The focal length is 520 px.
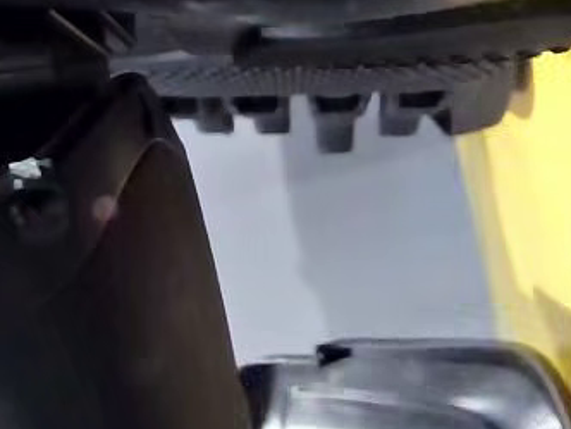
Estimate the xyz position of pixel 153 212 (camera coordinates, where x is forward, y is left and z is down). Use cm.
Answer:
(6.9, 1.8, 0.0)

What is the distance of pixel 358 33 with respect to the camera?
0.073m

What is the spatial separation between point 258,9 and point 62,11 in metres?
0.027

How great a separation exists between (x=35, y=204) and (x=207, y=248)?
0.119 ft

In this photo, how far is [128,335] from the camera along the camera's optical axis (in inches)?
2.43

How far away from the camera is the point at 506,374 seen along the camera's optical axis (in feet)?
0.904

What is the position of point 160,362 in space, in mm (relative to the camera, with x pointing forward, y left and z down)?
(68, 16, 19)

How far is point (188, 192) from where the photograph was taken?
0.261ft

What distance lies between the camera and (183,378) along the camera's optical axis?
72 mm

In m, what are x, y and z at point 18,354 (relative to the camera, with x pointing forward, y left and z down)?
(0.053, 0.027, 0.014)

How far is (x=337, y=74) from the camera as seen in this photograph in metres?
0.088

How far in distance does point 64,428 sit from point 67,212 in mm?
24

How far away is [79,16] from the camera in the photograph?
6.6cm

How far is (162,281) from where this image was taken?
0.227ft

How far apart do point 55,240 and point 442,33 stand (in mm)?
57

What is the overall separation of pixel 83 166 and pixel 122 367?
0.024 m

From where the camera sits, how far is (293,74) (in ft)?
0.292
